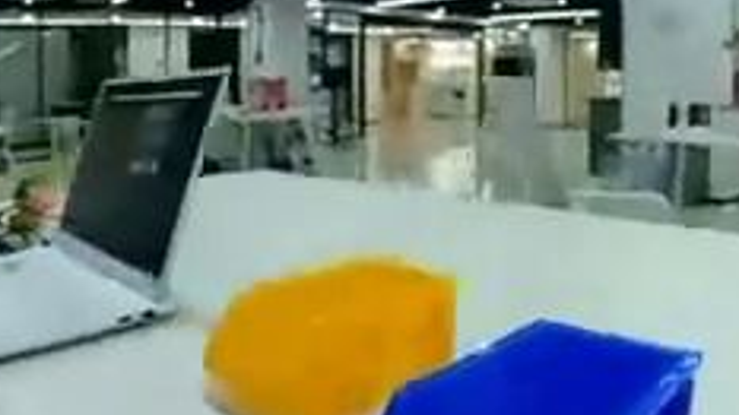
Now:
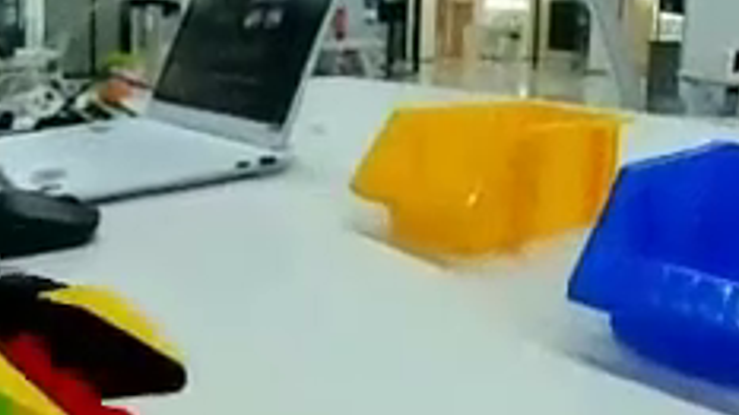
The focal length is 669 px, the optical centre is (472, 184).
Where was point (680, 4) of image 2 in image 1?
[617, 60]
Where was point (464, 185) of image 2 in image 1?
[298, 362]
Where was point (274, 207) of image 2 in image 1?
[144, 370]
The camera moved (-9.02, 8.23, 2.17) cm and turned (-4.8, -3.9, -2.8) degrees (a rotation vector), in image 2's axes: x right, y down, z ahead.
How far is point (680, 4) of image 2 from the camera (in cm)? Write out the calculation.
Match in image 1: (617, 60)
Lens distortion: too large to triangulate
Depth by eye ≈ 469.5 cm
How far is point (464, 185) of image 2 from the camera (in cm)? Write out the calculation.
Match in image 1: (298, 362)
Lens distortion: too large to triangulate
Depth by eye ≈ 40.7 cm
